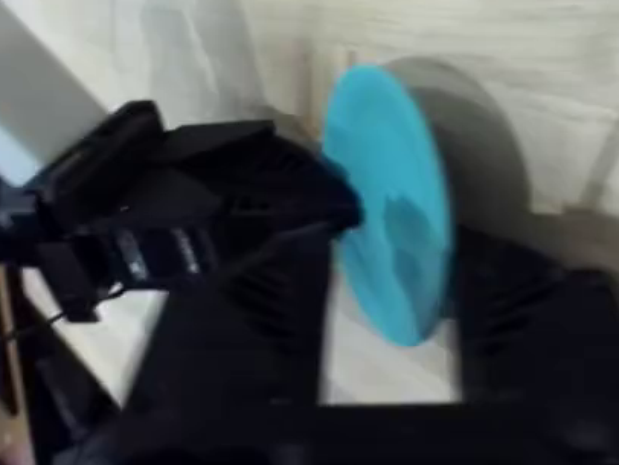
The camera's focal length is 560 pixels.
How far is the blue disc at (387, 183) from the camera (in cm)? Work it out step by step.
Real size ≈ 11.0 cm
Edge pixels: (371, 66), (409, 345)
Size in the image = sqrt((409 - 371)^2 + (345 - 66)^2) = 282 px
Depth = focal length * real size / size in the image = 560 * 11.0 / 282 = 21.8 cm
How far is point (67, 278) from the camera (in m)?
0.229
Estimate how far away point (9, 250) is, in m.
0.257
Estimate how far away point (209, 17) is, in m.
0.325
